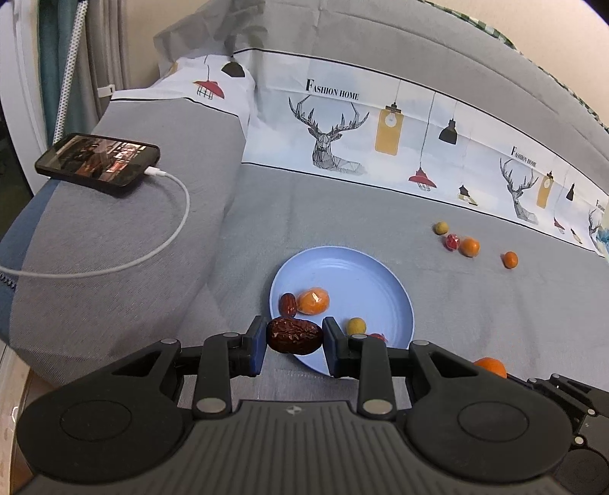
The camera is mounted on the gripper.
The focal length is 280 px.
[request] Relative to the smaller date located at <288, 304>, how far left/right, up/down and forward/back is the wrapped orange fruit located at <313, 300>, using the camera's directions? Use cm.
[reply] 3 centimetres right, 0 centimetres up and 0 centimetres back
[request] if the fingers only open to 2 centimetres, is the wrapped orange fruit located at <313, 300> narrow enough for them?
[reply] no
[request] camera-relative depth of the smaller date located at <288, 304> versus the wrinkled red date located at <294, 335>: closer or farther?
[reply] farther
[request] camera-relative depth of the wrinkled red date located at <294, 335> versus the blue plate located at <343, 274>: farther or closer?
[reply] closer
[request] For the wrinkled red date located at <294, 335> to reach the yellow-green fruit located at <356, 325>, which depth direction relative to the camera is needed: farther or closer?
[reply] farther
